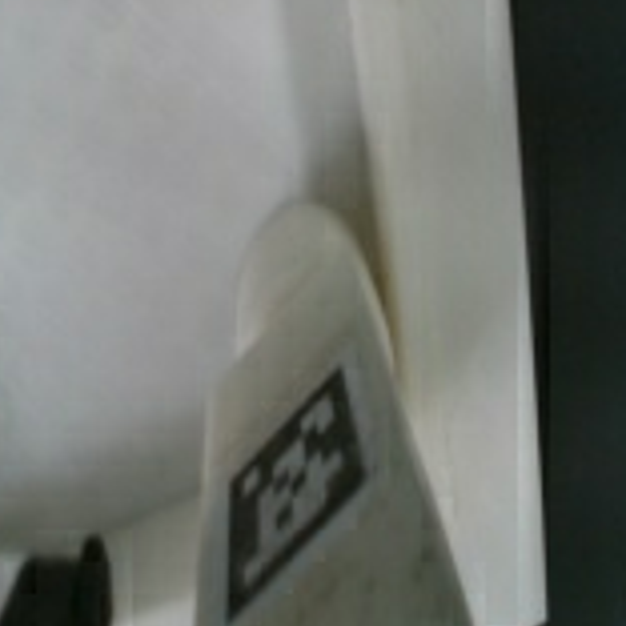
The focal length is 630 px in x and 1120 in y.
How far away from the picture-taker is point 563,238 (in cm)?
15.8

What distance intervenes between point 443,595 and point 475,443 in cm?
7.3

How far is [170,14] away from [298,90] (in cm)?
3.0

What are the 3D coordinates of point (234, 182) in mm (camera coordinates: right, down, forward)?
(-18, -17, 148)

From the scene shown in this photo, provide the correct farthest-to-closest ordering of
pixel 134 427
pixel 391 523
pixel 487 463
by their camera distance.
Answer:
pixel 134 427 > pixel 487 463 > pixel 391 523

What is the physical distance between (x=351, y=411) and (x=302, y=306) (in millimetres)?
29

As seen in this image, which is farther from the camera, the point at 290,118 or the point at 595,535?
the point at 595,535

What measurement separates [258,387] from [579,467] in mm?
103

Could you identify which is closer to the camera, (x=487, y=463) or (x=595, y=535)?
(x=487, y=463)

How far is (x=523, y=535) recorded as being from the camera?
0.142 m

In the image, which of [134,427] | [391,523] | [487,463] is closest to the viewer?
[391,523]

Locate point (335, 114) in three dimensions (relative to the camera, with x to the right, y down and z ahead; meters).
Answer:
(0.005, -0.026, 0.147)

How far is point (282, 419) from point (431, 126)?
0.045 m

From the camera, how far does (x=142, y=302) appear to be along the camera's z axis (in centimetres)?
15.2

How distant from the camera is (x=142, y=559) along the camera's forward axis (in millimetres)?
150

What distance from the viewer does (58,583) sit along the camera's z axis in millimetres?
80

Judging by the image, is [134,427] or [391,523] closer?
[391,523]

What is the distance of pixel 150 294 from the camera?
15.2 centimetres

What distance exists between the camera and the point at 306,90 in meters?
0.145

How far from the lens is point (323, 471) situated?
0.088 metres

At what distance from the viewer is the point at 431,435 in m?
0.135

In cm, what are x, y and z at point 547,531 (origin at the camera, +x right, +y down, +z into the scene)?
(6.5, 3.4, 17.5)

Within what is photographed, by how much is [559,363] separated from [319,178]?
7.0 centimetres
